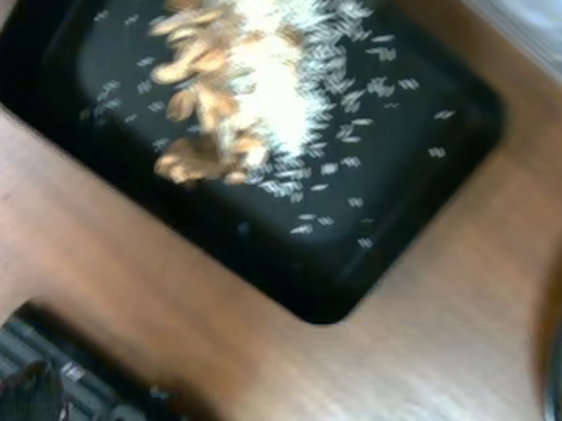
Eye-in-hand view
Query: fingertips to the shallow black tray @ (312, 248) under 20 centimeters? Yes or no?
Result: No
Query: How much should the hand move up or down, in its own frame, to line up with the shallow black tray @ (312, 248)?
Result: Down by 11.3 centimeters
